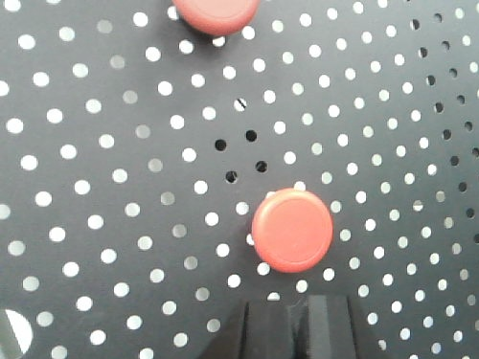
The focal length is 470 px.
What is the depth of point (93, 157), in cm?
21.2
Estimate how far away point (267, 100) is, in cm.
24.0
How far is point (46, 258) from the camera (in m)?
0.206
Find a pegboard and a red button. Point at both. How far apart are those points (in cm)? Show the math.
Pegboard: pixel (115, 190), depth ≈ 21.5 cm
Red button: pixel (291, 231), depth ≈ 22.1 cm
Gap across the image ≈ 8.2 cm
Depth gap = 22.1 - 21.5 = 0.6 cm
Total distance = √(gap across the image² + depth gap²) = √(8.2² + 0.6²) = 8.2 cm
